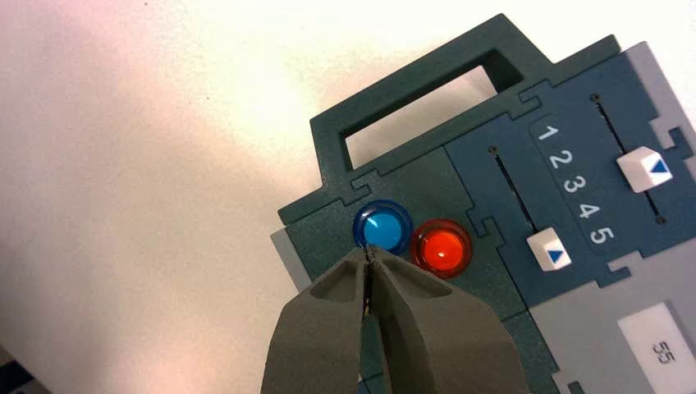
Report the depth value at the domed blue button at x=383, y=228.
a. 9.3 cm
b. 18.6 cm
b.

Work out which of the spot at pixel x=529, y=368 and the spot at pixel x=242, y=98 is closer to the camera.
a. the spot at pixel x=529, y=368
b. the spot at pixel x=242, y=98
a.

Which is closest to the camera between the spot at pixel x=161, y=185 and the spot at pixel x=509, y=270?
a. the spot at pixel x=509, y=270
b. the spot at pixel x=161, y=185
a.

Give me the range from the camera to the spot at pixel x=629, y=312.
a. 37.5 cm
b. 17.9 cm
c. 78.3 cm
b.

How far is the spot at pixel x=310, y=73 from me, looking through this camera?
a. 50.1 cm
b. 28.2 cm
b.

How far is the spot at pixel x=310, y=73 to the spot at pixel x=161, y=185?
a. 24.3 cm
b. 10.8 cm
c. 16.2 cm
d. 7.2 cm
c.

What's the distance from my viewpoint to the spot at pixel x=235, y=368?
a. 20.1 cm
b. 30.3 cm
b.

